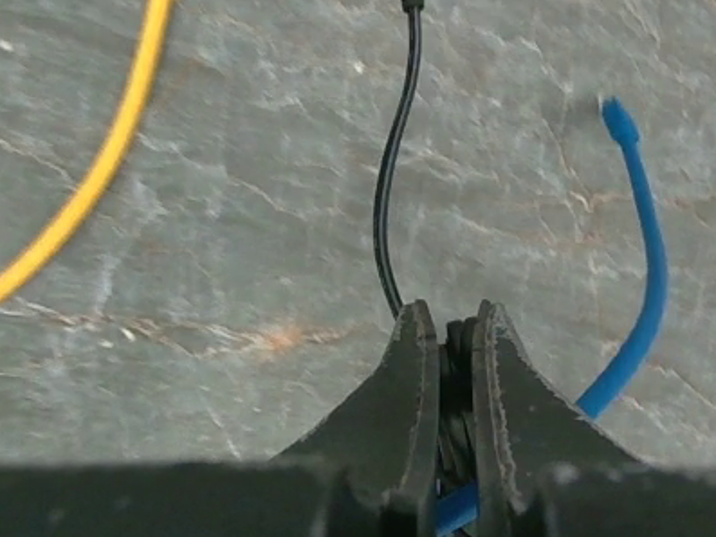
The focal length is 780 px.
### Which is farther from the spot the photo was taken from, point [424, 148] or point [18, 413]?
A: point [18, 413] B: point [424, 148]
B

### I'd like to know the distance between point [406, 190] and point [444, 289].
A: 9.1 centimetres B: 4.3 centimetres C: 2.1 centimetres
B

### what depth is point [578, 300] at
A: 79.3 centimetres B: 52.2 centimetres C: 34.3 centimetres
C

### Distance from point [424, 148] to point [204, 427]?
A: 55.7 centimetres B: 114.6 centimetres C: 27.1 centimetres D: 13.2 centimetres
D

